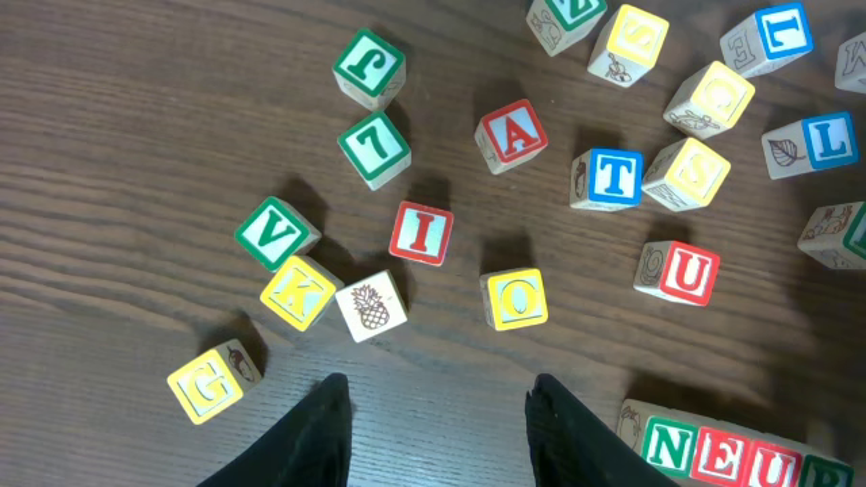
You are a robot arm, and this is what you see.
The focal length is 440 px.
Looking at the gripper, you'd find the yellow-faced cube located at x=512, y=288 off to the right in this shot.
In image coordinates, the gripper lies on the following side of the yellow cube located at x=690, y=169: left.
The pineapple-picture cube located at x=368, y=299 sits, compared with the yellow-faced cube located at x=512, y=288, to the left in the photo.
